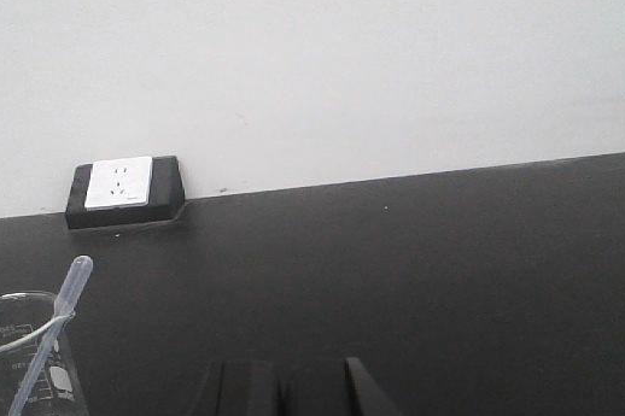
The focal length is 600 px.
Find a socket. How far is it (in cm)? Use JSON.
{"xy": [124, 189], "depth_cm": 81.1}
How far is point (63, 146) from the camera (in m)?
0.856
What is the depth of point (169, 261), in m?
0.663
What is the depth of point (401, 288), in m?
0.531
